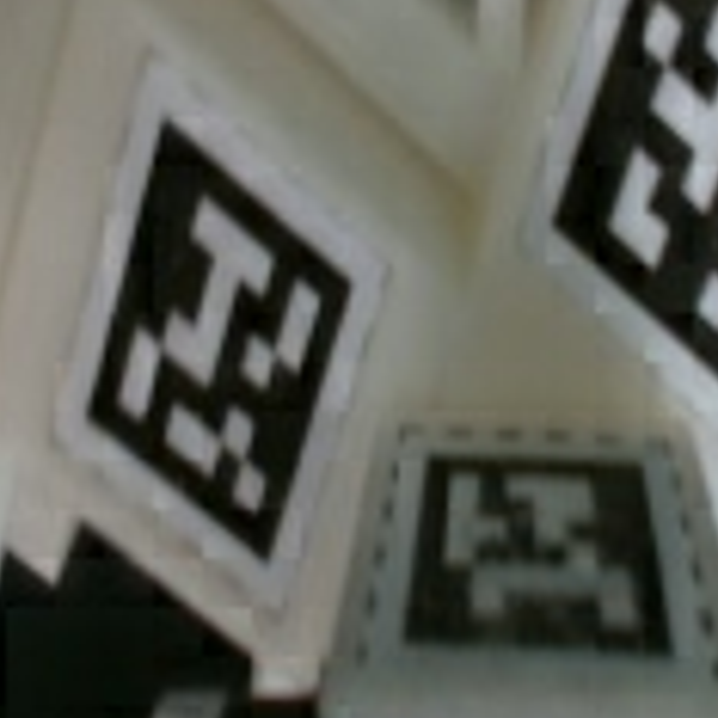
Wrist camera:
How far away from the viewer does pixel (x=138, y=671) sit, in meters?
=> Depth: 0.220 meters.
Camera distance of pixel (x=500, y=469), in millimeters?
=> I'd say 83 millimeters.
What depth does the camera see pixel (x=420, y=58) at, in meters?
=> Maybe 0.105 meters.
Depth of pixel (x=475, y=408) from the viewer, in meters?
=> Approximately 0.104 meters.
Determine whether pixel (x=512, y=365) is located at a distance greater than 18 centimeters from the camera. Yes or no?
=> No
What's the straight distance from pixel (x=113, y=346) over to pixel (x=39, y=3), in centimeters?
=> 2.1 centimeters
